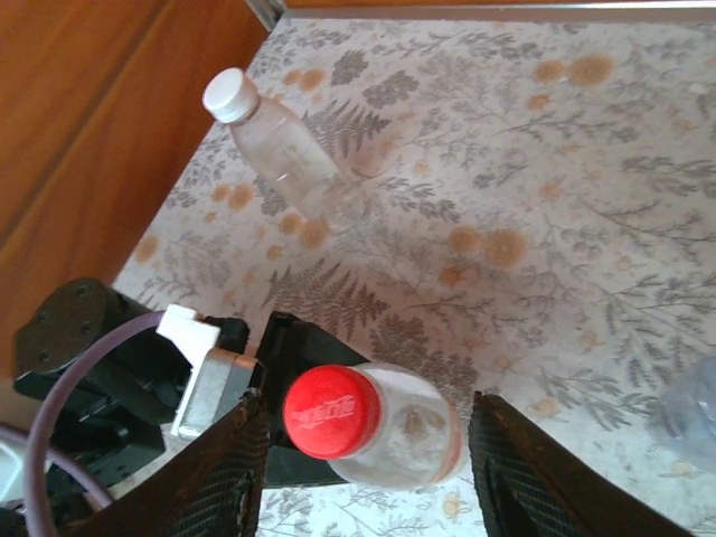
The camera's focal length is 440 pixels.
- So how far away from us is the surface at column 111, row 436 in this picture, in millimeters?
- 291 millimeters
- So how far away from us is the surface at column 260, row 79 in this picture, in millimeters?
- 674 millimeters
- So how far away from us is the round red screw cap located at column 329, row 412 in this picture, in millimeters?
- 140 millimeters
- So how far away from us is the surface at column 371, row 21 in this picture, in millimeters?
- 607 millimeters
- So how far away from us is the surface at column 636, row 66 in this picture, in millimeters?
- 408 millimeters
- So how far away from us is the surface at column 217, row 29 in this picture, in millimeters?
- 713 millimeters
